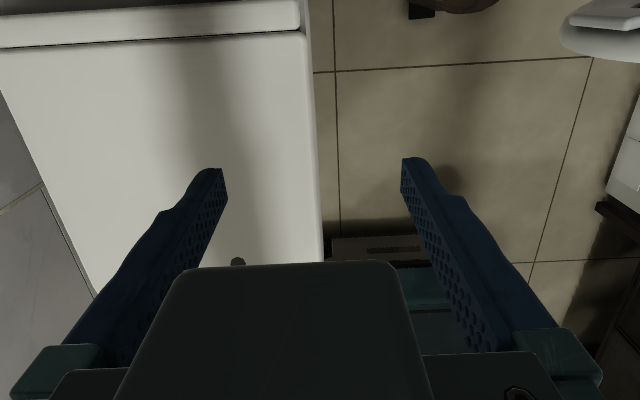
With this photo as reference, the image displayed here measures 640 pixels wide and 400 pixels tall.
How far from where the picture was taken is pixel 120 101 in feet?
1.374

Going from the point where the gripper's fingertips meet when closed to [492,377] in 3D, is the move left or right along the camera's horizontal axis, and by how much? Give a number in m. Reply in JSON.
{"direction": "right", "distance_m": 0.031}

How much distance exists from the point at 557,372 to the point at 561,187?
3.676ft

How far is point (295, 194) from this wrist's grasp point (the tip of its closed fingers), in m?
0.311

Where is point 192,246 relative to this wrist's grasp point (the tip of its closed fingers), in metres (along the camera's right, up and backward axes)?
(-0.040, -0.026, 0.044)

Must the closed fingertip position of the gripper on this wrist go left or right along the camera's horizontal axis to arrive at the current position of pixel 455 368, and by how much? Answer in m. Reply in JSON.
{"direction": "right", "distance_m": 0.025}

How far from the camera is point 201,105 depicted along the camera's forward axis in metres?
0.421

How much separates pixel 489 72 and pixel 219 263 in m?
0.742

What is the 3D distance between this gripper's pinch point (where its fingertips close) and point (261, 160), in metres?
0.298

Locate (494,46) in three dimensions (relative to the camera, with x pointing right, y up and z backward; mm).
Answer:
(396, 348, -824)

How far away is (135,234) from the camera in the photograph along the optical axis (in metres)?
0.508

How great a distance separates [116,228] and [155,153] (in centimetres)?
13.5

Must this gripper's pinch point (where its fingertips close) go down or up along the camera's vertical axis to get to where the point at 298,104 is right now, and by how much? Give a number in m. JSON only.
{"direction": "up", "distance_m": 0.101}

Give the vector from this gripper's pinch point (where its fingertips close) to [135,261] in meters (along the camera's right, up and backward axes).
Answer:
(-0.050, -0.027, 0.063)

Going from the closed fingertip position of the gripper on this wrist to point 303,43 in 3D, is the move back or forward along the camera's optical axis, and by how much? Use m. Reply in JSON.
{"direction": "forward", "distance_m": 0.222}

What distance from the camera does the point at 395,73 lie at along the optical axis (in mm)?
851

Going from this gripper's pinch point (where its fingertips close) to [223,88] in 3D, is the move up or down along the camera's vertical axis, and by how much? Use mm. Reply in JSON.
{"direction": "up", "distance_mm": 117}

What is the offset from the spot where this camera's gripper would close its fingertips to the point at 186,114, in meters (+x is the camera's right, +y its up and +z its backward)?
(-0.153, 0.091, -0.258)

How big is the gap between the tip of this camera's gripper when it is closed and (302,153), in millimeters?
287

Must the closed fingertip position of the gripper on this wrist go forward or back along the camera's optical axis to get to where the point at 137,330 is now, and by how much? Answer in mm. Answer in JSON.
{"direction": "back", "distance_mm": 81}
